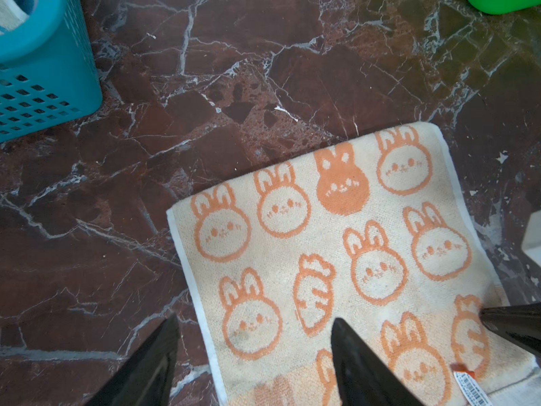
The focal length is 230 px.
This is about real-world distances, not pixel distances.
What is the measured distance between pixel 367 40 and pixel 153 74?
0.237m

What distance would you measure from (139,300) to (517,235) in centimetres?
35.3

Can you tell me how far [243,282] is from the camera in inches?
7.93

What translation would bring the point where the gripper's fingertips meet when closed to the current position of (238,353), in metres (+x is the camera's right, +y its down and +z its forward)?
(-0.019, 0.068, 0.096)

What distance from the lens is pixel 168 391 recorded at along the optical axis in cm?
8.4

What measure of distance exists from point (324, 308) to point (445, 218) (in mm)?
142

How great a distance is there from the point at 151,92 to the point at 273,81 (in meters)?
0.127

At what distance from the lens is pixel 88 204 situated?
0.201 m

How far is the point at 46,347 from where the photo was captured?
0.176 m

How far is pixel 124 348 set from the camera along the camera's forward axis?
18.2cm

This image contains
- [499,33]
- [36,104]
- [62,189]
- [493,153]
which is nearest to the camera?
[36,104]

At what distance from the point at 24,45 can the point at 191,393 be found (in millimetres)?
245

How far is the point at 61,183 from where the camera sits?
202 millimetres

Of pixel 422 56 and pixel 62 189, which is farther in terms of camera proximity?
pixel 422 56

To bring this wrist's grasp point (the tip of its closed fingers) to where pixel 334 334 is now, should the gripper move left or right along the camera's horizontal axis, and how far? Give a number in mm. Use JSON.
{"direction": "right", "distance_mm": 33}

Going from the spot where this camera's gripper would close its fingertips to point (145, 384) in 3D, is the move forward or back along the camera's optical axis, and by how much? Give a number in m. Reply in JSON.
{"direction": "back", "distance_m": 0.027}

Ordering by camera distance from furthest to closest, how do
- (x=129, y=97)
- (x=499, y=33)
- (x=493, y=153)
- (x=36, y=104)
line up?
(x=499, y=33), (x=493, y=153), (x=129, y=97), (x=36, y=104)

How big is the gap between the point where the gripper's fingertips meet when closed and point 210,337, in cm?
11.9

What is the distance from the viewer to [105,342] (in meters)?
0.182

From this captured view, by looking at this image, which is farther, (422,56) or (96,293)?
(422,56)

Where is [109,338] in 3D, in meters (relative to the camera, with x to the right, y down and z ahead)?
(-0.136, 0.107, 0.182)

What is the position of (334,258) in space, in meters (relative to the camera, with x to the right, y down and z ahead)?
(0.057, 0.047, 0.212)

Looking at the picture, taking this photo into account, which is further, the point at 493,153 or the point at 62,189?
the point at 493,153

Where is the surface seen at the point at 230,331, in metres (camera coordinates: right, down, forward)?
(-0.035, 0.102, 0.193)

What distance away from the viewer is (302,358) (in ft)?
0.639

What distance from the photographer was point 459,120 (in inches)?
9.94

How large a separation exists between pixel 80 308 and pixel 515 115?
0.459m
